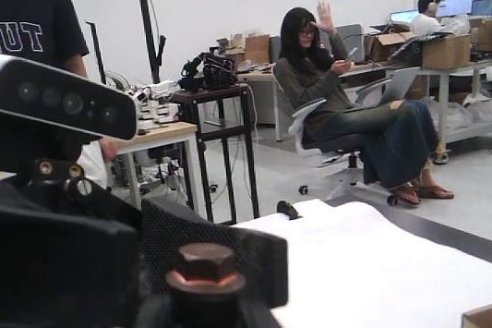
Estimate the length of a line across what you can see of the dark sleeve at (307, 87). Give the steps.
True span ≈ 30.2 cm
Endpoints: (277, 80), (330, 93)
Apparent span = sqrt((330 - 277)^2 + (93 - 80)^2) = 55 px
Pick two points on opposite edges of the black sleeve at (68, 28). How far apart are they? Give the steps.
True span ≈ 8.3 cm
Endpoints: (55, 32), (80, 25)
Apparent span = sqrt((80 - 55)^2 + (32 - 25)^2) = 26 px
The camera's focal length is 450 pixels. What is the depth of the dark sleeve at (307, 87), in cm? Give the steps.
Distance = focal length * true span / apparent span = 450 * 30.2 / 55 = 247.1 cm
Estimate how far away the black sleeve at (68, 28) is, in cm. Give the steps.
Distance = focal length * true span / apparent span = 450 * 8.3 / 26 = 143.7 cm
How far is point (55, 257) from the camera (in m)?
0.12
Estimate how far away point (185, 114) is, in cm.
198.1
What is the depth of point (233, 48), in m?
4.39
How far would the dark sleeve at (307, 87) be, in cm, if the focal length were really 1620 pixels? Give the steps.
Distance = focal length * true span / apparent span = 1620 * 30.2 / 55 = 889.5 cm
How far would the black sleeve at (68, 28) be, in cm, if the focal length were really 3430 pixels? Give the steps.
Distance = focal length * true span / apparent span = 3430 * 8.3 / 26 = 1095.0 cm
